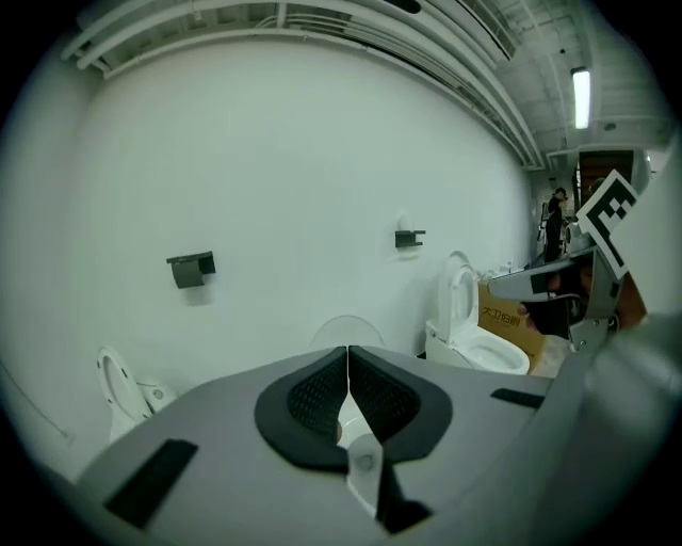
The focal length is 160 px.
[request] In terms of distance from the camera, does the point at (x=302, y=339) exceed the point at (x=248, y=265)? Reply YES or NO.
[reply] YES
[request] What's the spatial distance between the point at (x=409, y=324) and the point at (x=248, y=265) (mm)? Just the number.
[reply] 1066
[request] Is it the point at (x=347, y=206) or the point at (x=409, y=324) that's closer to the camera?
[reply] point at (x=347, y=206)
[request] Between the point at (x=445, y=208) and the point at (x=364, y=215), which is further from where the shot was taken?
[reply] point at (x=445, y=208)
[request] Give me the range from the camera to the point at (x=454, y=335). Report lengths in mm. Just the number.
[reply] 845
